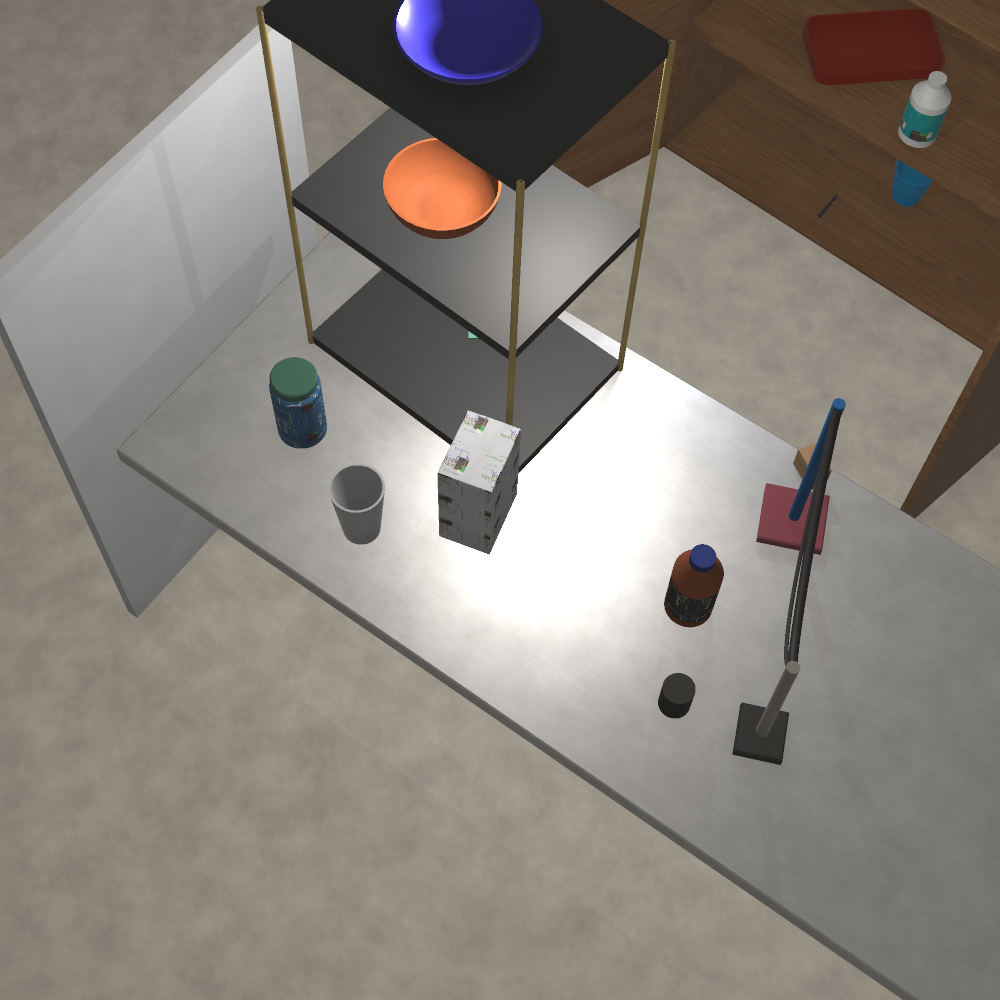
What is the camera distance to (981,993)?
1681mm

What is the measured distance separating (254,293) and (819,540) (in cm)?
93.7

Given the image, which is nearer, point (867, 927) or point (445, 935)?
point (867, 927)

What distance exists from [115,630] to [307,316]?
83.5 centimetres

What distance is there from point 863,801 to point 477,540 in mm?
546

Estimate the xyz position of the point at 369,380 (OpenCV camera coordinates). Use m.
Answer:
(-0.170, -0.156, 2.024)

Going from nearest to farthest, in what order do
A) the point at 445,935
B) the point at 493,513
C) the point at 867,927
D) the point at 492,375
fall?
the point at 867,927, the point at 493,513, the point at 492,375, the point at 445,935

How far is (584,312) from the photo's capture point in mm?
2912

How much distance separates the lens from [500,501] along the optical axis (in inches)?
73.20

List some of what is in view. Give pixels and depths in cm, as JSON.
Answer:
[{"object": "jar", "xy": [298, 402], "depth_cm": 189.0}, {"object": "cup", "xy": [358, 495], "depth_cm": 191.0}]

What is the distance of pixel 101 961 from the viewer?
2.333 meters

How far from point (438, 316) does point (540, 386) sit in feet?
0.567

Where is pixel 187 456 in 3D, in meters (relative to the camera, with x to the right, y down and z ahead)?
(-0.398, -0.055, 1.978)

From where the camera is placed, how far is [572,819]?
245.1cm

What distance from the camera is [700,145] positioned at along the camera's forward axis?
310.2 cm

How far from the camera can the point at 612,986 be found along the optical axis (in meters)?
2.331

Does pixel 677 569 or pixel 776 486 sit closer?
pixel 677 569

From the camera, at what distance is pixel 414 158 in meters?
1.785
